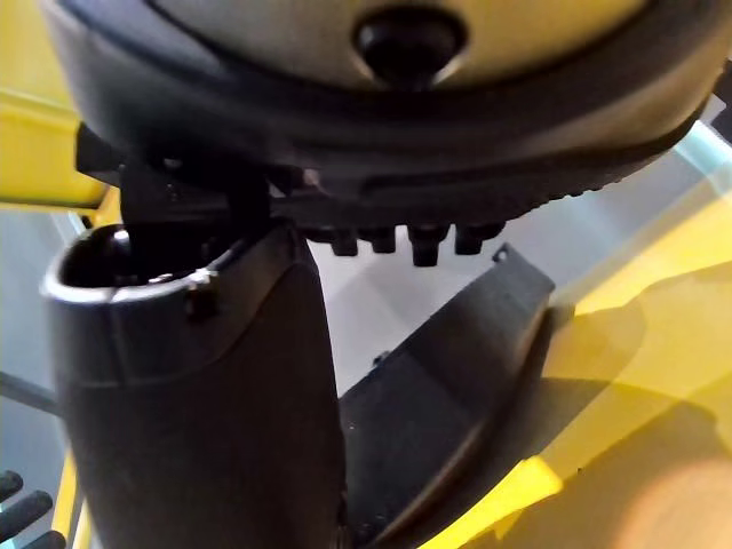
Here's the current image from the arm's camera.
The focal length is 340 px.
* **Distance (the spot at (359, 213), the spot at (536, 499)) (inches):** 4.0
* **Distance (the spot at (341, 132), the spot at (496, 211)) (inches):** 1.2
* **Distance (the spot at (558, 403), the spot at (591, 335)) (inches):** 1.6
* **the spot at (591, 335) depth from viewpoint (inches):** 6.3
